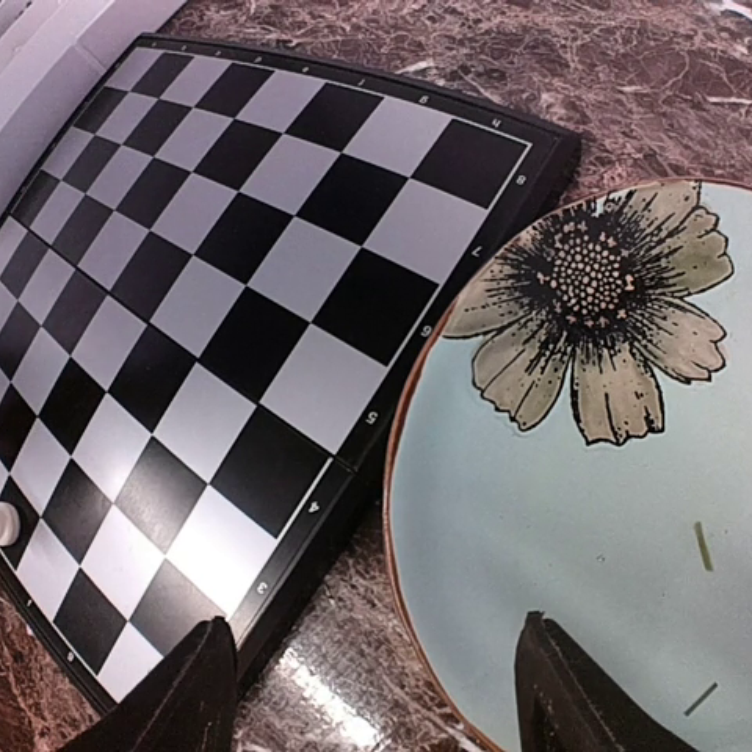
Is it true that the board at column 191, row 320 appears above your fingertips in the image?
Yep
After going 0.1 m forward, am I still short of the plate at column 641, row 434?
Nope
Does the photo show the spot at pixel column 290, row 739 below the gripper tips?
Yep
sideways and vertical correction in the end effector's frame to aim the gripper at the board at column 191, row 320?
69 mm left / 23 mm up
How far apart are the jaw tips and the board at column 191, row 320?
Roughly 141 mm
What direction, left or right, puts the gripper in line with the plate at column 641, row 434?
Right
